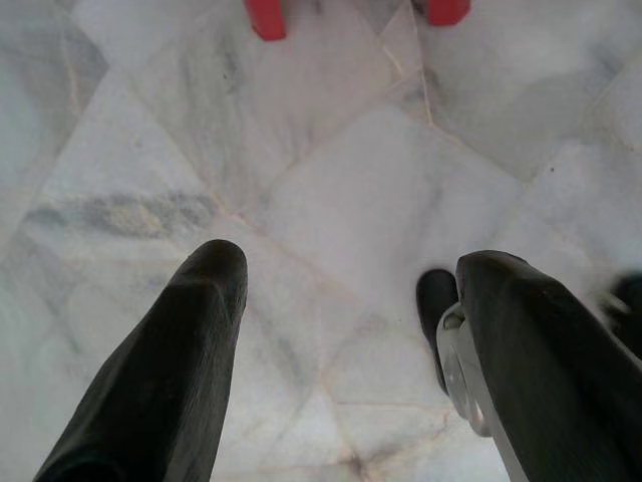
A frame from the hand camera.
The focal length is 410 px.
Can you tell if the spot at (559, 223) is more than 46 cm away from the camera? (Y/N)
Y.
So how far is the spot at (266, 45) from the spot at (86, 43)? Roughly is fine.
34 cm.
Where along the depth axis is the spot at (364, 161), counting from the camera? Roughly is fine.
63 cm.
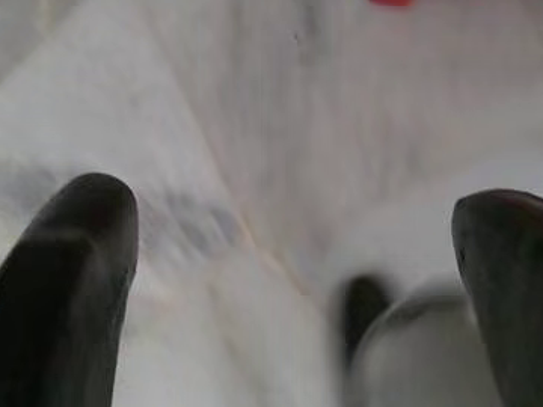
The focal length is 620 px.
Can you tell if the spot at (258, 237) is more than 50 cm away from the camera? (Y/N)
Y.
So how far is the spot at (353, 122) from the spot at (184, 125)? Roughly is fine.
18 cm.
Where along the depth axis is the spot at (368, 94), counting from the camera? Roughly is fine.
64 cm.
